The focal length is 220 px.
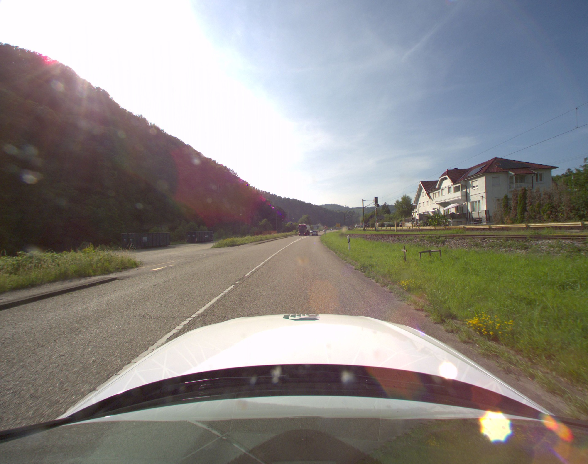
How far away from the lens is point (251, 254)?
607 inches

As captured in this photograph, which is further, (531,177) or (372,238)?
(531,177)

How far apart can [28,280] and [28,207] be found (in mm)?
88303

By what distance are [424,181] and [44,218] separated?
104m

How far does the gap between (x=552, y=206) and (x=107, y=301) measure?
33296 millimetres

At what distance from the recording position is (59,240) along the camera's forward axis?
203ft

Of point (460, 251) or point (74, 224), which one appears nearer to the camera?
point (460, 251)

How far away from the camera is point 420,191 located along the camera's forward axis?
196ft

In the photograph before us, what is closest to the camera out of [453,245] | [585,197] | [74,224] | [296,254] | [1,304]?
[1,304]

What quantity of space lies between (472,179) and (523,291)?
151ft

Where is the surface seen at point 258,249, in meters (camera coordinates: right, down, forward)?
(-3.54, 1.64, 19.90)

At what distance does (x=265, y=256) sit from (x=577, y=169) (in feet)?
88.6

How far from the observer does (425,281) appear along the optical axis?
5.51 metres

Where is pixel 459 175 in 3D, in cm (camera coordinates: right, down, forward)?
(3166, -1076, 4329)

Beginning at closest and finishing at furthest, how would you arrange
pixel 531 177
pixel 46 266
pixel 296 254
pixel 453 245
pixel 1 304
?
pixel 1 304 < pixel 46 266 < pixel 453 245 < pixel 296 254 < pixel 531 177

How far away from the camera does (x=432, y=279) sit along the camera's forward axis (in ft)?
18.1

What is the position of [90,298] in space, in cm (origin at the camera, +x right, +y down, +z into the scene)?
(-488, 158, 518)

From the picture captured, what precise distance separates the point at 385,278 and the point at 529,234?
9315 mm

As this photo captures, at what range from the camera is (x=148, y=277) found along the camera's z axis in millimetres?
7740

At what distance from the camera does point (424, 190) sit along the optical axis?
188ft

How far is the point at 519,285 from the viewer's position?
373 cm

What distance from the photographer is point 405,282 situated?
5.34 metres

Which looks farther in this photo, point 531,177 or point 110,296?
point 531,177
